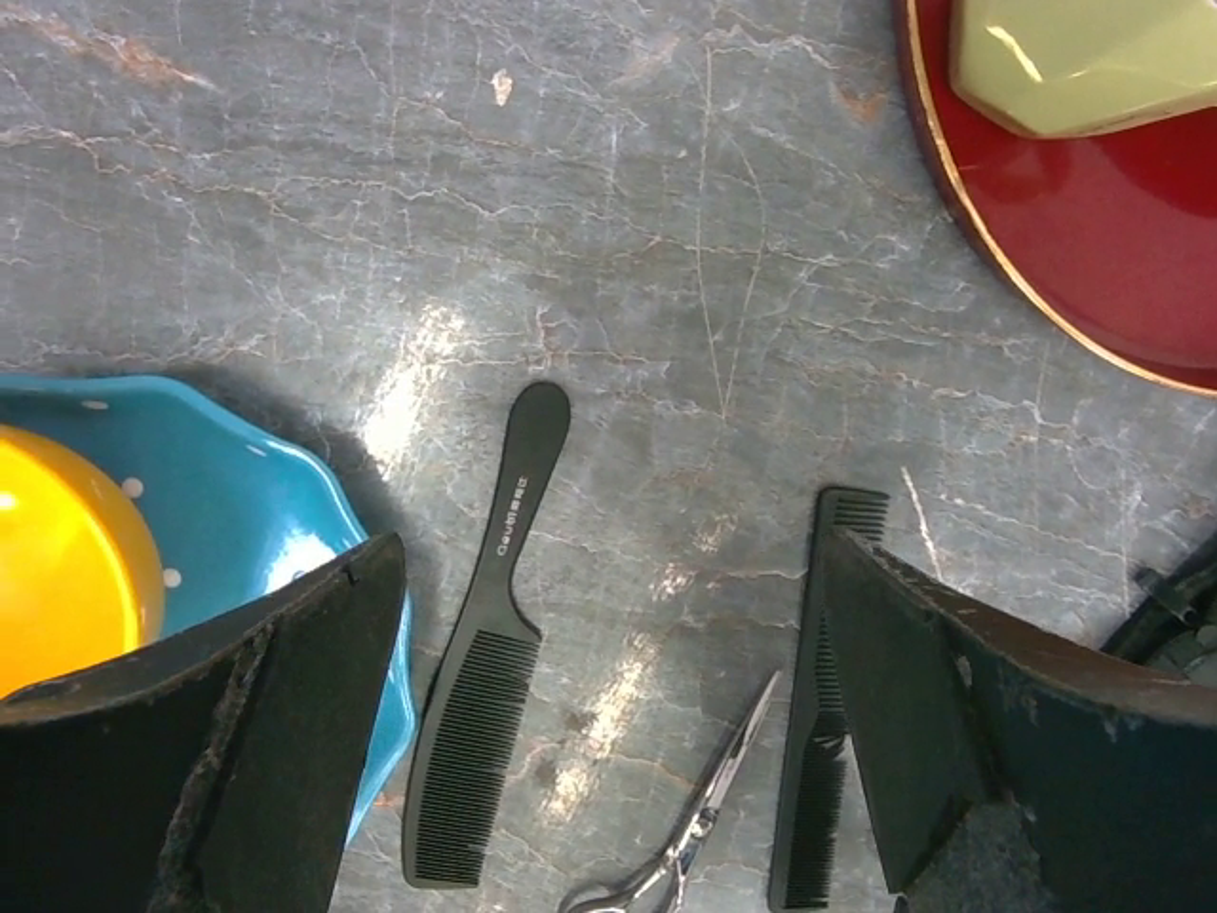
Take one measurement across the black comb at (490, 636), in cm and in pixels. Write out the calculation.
Actual size ≈ 3.2 cm
Endpoints: (456, 627), (539, 649)
Size in the image = √((539 − 456)² + (649 − 627)²) = 86 px
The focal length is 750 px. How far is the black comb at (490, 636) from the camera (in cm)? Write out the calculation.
Depth = focal length × actual size ÷ size in the image = 750 × 3.2 ÷ 86 = 27.9 cm
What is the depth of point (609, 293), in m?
0.265
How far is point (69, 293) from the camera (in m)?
0.246
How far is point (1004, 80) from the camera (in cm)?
22.7
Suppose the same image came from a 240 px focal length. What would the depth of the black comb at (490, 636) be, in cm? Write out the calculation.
Depth = focal length × actual size ÷ size in the image = 240 × 3.2 ÷ 86 = 8.9 cm
